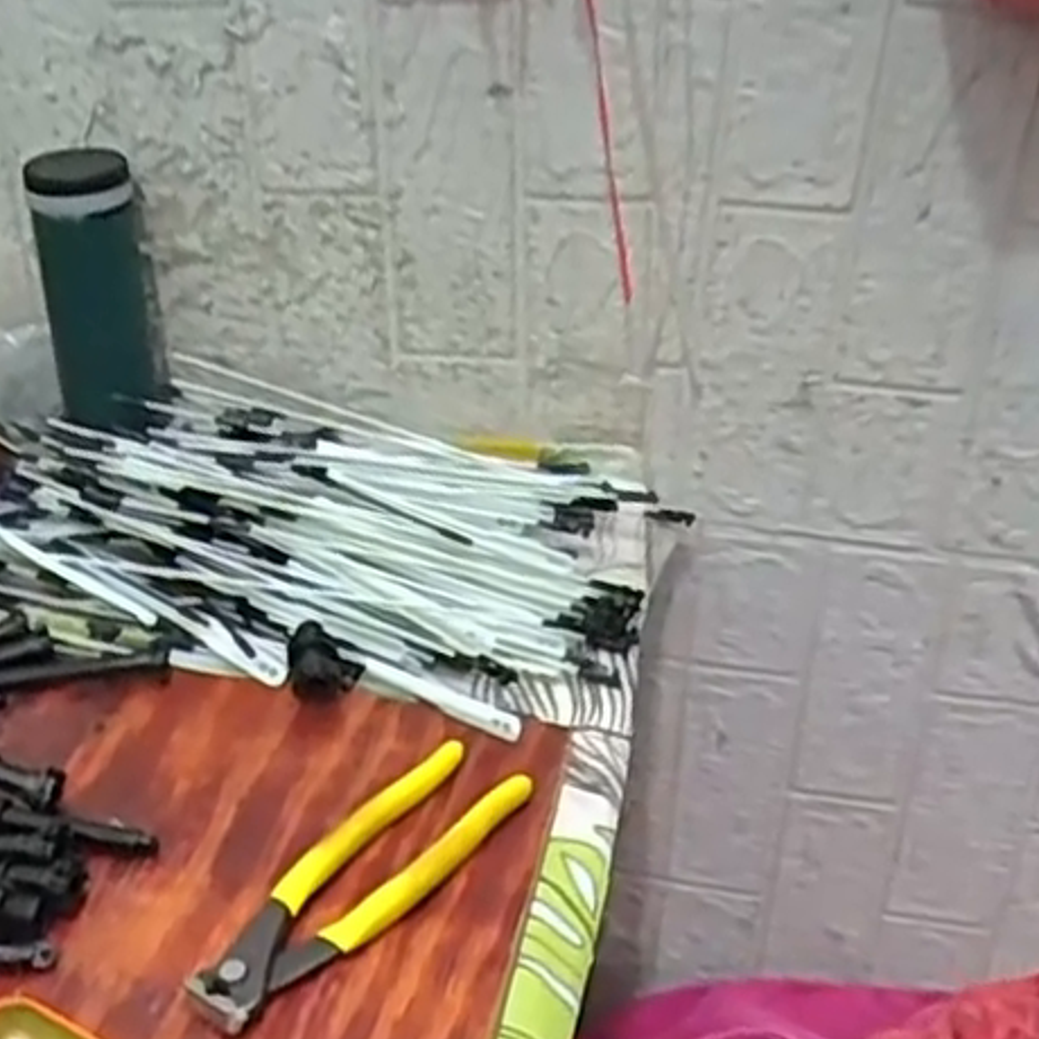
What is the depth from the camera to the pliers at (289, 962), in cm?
51.2
